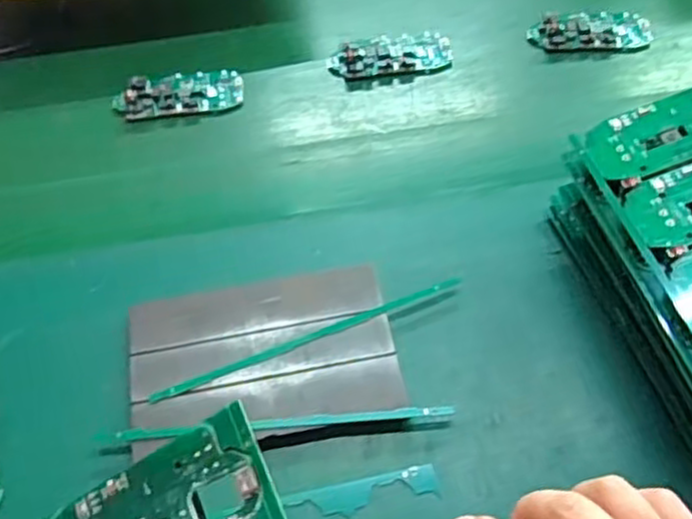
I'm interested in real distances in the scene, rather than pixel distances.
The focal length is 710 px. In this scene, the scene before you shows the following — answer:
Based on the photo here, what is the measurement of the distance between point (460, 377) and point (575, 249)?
114mm

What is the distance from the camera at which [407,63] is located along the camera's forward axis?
56.3 cm

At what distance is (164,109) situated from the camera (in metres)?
0.545

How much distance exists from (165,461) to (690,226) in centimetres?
28.1

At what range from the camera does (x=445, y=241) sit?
1.507 feet

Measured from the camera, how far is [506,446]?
38.1 centimetres

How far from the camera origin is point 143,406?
0.390 meters

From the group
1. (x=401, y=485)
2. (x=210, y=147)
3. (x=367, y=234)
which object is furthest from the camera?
(x=210, y=147)

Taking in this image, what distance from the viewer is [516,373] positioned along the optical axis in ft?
1.324

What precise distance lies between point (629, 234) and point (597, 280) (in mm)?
59

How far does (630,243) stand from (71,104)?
42.8 cm

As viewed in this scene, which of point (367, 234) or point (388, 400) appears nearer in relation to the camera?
point (388, 400)

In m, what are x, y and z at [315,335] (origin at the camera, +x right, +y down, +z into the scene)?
(-0.017, 0.044, 0.410)

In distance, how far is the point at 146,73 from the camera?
1.879 ft

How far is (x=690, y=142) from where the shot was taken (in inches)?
15.36

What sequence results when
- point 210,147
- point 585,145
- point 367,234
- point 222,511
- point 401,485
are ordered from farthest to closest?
1. point 210,147
2. point 367,234
3. point 585,145
4. point 401,485
5. point 222,511

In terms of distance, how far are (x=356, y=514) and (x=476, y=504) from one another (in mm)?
62

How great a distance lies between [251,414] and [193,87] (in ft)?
0.944

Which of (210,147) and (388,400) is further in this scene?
(210,147)

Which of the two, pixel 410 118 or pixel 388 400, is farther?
pixel 410 118

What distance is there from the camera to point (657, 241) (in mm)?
366

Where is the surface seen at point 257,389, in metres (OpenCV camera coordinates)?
(-0.049, 0.071, 0.392)

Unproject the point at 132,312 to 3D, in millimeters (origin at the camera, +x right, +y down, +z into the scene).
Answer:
(-127, 31, 423)
